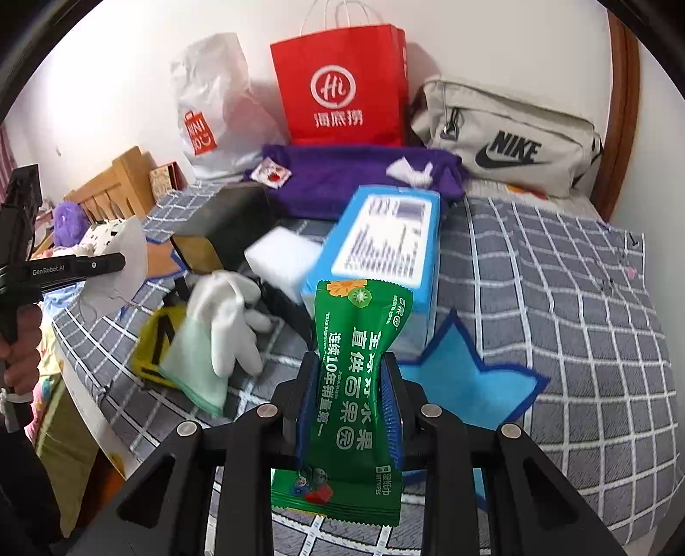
Taking depth into account, what's the distance between the spot at (246, 114) and the spot at (536, 281)? I need it in millimeters. Format: JSON
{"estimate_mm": 552}

How far does the camera sit from the spot at (536, 281)? I need it in millimeters. Format: JSON
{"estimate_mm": 222}

Guess how far the spot at (335, 290) is from the lens. I need it in millimeters. Format: JSON
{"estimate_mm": 141}

Which one is closer to the lens, the spot at (285, 339) or the spot at (405, 340), in this image? Format: JSON
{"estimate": "spot at (405, 340)"}

